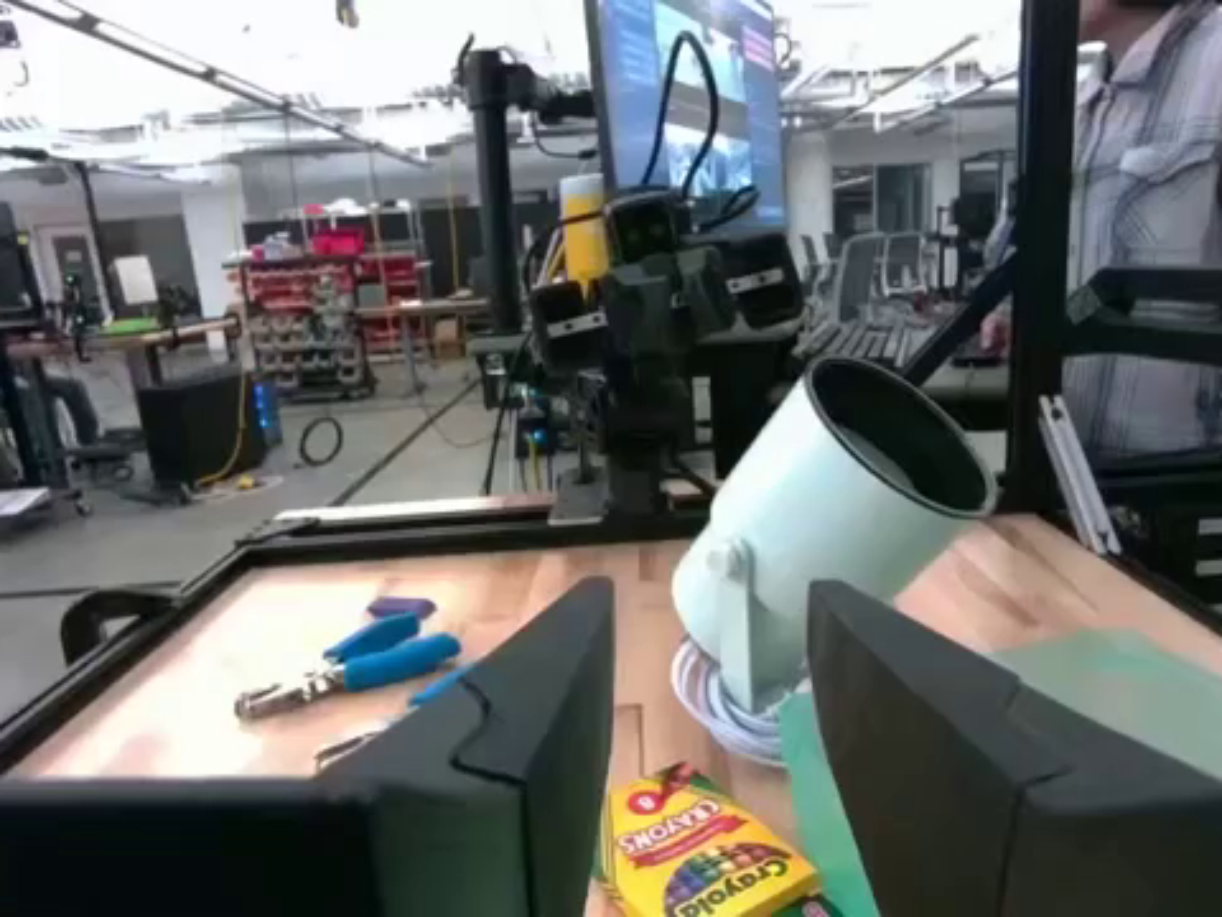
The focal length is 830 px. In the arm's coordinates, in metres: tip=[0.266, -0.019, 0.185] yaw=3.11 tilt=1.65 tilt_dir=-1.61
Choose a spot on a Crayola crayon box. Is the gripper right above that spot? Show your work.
Crayola crayon box: pixel (693, 862)
Where the gripper would land: below the picture
Gap right in the picture: about 0.001 m
Gap up in the picture: about 0.180 m
Picture right, in the arm's axes = (cos(yaw), sin(yaw)) = (cos(3.11), sin(3.11)) = (-1.000, 0.032)
Picture up, in the arm's axes = (-sin(yaw), cos(yaw)) = (-0.032, -1.000)
Move = gap right * picture right + gap up * picture up = 0.001 * (-1.000, 0.032) + 0.180 * (-0.032, -1.000) = (-0.007, -0.180) m
Target = tip + move = (0.266, -0.019) + (-0.007, -0.180) = (0.259, -0.199) m
Length of the move = sqrt((-0.007)^2 + (-0.180)^2) = 0.180 m
Lined up (within 0.02 m)? 0.180 >= 0.02, so no
